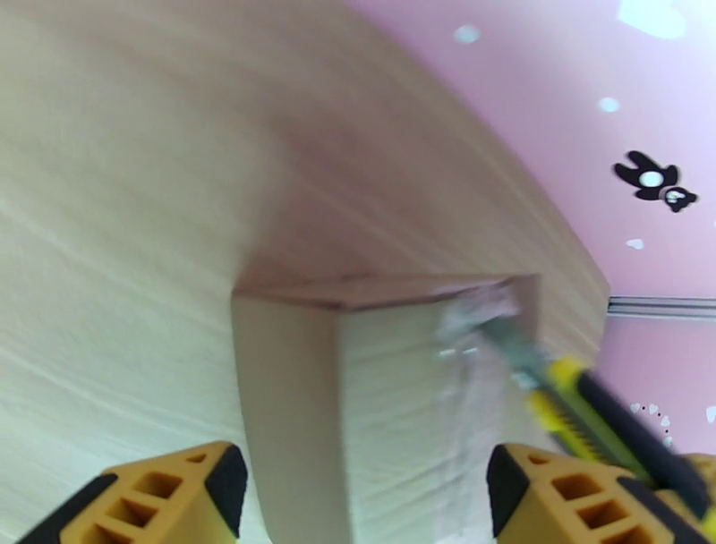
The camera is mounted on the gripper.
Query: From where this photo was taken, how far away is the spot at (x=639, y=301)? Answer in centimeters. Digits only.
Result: 66.8
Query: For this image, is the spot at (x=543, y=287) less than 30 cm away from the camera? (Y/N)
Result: N
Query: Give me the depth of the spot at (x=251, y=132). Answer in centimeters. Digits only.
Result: 26.9
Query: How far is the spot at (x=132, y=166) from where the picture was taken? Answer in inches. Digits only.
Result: 8.6
